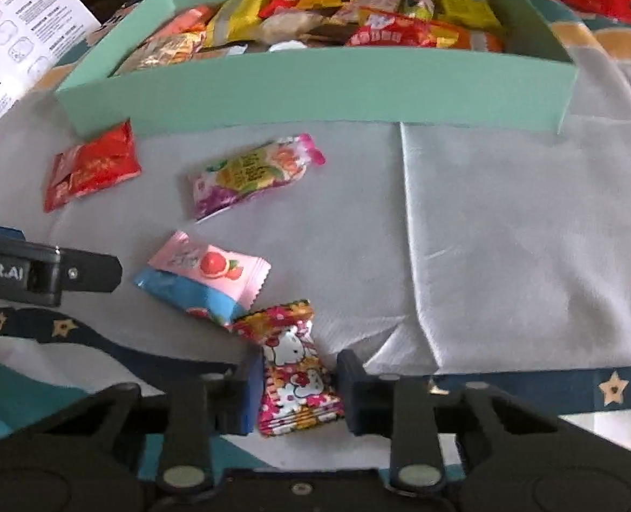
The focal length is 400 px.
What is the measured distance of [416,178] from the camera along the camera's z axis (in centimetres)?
22.7

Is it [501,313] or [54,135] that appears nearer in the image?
[501,313]

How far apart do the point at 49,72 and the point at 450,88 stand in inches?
20.33

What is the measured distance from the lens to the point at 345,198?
0.736ft

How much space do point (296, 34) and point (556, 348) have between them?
1.018 feet

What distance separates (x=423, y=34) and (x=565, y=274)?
0.618 feet

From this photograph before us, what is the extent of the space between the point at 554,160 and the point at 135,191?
28.0 cm

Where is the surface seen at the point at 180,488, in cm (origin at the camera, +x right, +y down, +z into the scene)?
(-2.0, 3.5, 5.1)

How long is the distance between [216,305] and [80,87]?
213 mm

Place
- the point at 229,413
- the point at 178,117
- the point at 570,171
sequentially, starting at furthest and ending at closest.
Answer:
the point at 178,117 > the point at 570,171 > the point at 229,413

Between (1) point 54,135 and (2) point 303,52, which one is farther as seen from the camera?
(1) point 54,135

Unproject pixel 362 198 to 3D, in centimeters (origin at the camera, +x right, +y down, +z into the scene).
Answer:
(2.6, -3.2, 22.3)

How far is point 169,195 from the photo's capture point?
0.798 ft

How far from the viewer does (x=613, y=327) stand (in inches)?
6.25

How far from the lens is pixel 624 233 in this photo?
0.614ft

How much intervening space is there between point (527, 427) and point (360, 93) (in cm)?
22.0

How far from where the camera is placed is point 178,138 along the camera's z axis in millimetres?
274

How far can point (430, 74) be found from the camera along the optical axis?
220 millimetres

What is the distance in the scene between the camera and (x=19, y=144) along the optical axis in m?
0.32

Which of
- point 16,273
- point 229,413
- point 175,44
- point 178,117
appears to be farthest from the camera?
point 175,44

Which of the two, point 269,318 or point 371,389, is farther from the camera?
point 269,318

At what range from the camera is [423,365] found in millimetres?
166

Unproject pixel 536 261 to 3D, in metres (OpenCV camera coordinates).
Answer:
(0.116, 0.003, 0.187)
